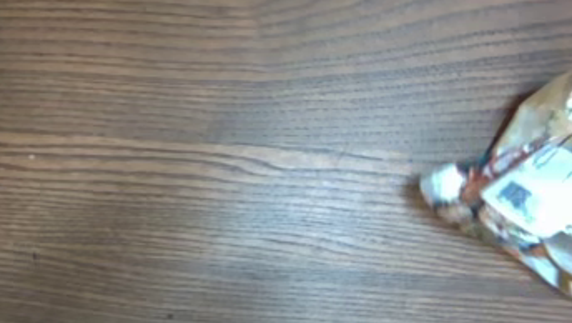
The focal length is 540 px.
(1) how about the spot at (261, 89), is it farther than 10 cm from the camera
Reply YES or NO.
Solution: YES
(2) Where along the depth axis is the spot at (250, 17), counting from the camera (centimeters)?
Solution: About 34.6 cm
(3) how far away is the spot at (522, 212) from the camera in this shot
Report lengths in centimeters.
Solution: About 32.6 cm
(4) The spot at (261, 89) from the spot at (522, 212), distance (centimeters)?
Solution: About 16.6 cm
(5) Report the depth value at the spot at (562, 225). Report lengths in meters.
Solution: About 0.329 m
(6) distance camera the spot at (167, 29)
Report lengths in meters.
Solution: About 0.338 m
